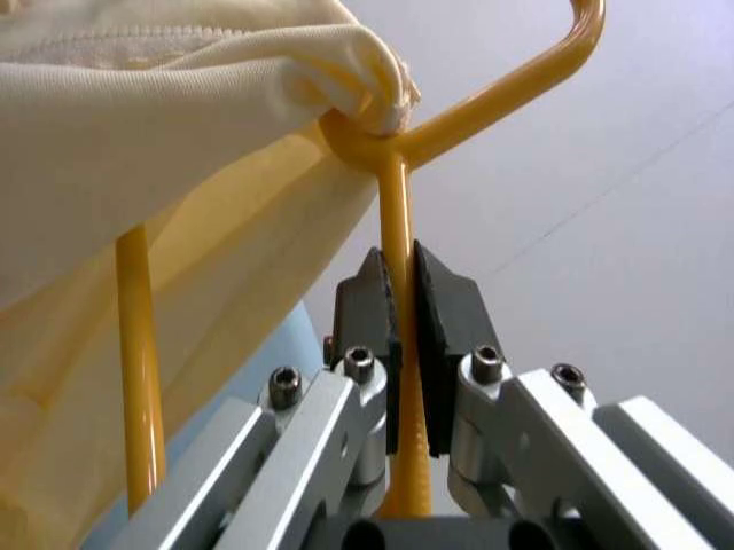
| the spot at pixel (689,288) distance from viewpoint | 68.9 cm |
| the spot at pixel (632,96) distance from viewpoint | 83.7 cm |
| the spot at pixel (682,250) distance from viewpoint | 71.4 cm |
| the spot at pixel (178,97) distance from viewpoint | 11.9 cm |
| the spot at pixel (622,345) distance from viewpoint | 67.1 cm |
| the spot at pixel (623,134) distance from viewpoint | 81.4 cm |
